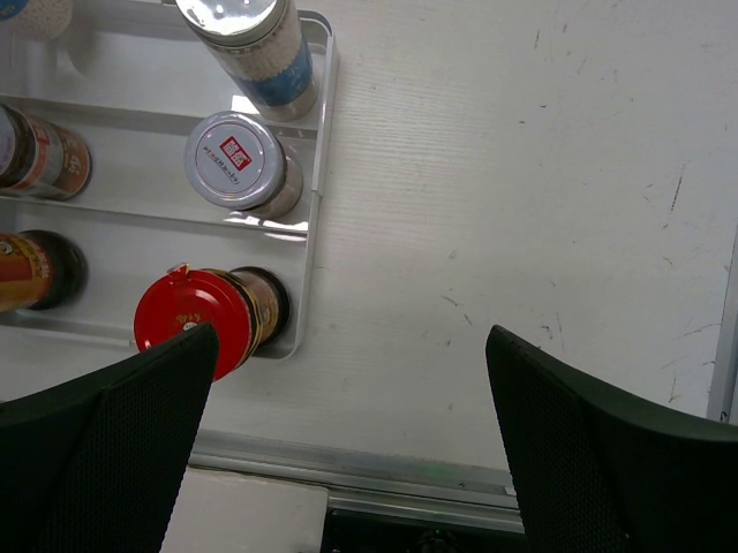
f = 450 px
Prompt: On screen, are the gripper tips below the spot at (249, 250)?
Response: Yes

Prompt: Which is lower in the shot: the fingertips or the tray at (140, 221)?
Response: The fingertips

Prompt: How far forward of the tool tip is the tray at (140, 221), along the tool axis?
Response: 20.2 centimeters

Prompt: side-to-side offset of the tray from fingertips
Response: Left 19.2 centimeters

